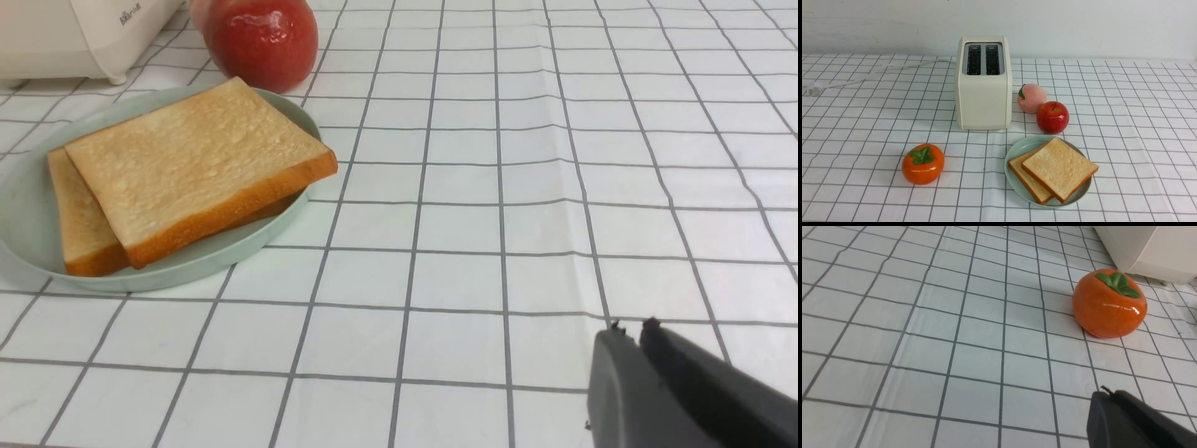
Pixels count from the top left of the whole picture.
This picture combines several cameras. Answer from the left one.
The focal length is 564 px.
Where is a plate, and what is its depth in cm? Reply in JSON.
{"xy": [25, 250], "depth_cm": 30.6}
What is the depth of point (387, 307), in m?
0.276
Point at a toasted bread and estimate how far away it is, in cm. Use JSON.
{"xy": [186, 161], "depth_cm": 31.1}
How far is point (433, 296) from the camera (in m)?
0.278
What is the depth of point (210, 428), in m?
0.237
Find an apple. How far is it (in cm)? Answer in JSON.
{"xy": [261, 40], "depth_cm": 38.7}
